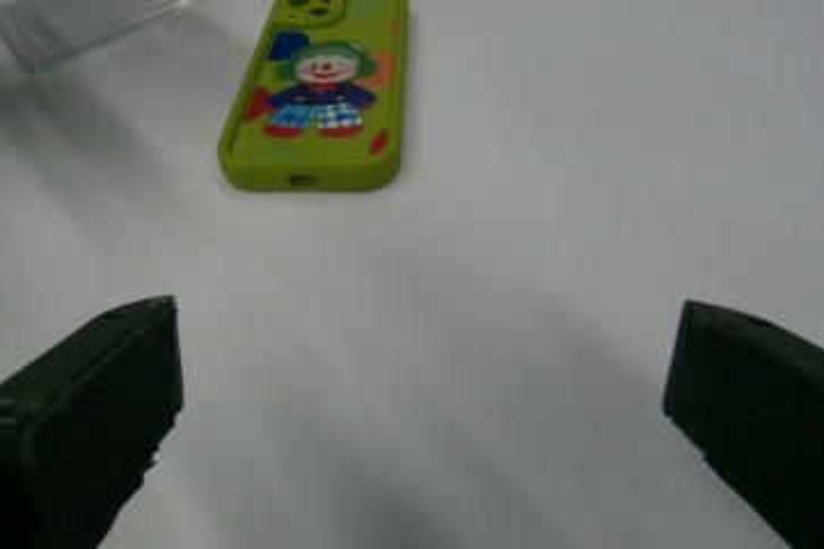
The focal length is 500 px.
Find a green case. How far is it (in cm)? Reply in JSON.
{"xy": [314, 129], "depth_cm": 20.8}
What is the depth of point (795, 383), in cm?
6.7
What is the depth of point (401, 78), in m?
0.225
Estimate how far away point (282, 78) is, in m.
0.232
